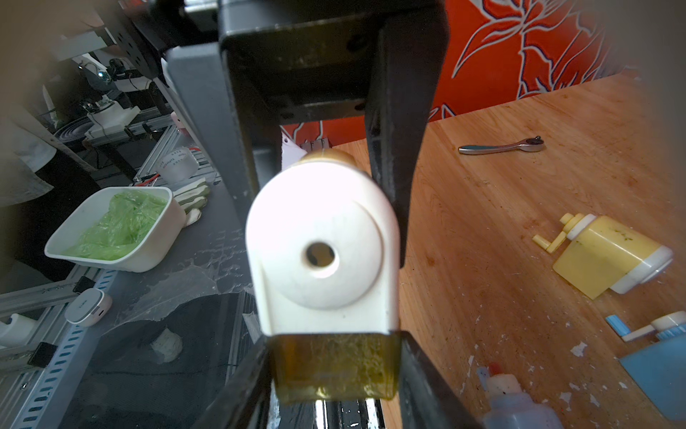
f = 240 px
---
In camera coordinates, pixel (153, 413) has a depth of 30.8 centimeters.
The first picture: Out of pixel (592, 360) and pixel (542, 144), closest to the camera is pixel (592, 360).
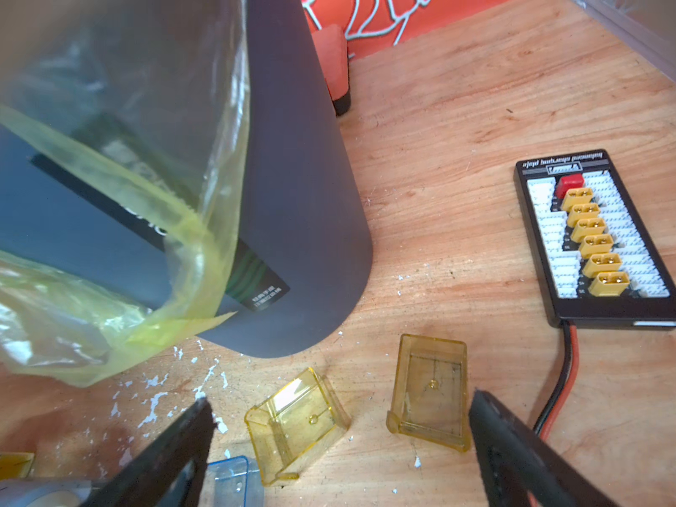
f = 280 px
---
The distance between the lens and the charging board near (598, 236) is 19.7 centimeters.
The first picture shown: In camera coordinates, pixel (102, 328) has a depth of 40.1 centimeters.
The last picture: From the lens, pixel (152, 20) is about 7.6 centimeters away.
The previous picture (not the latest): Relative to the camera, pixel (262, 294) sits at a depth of 6.8 centimeters.
